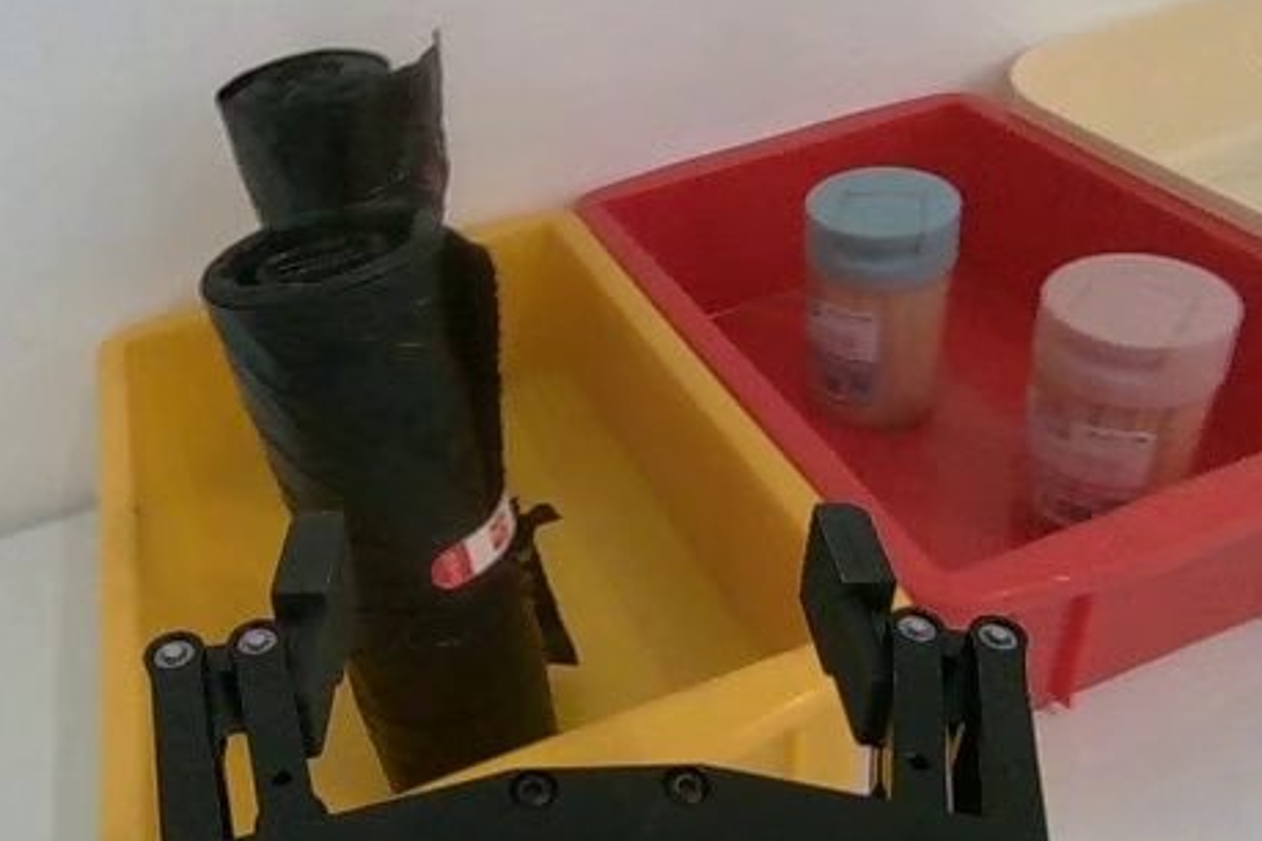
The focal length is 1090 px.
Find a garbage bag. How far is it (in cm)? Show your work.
Location: (386, 457)
Edges: (264, 443), (501, 384)
Span in the image = √((501 - 264)² + (443 - 384)²) = 244 px
True span ≈ 5.0 cm
Distance = focal length · true span / span in the image = 1090 · 5.0 / 244 = 22.3 cm
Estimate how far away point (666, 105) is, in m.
0.43
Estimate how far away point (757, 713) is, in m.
0.23
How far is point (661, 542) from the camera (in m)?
0.37
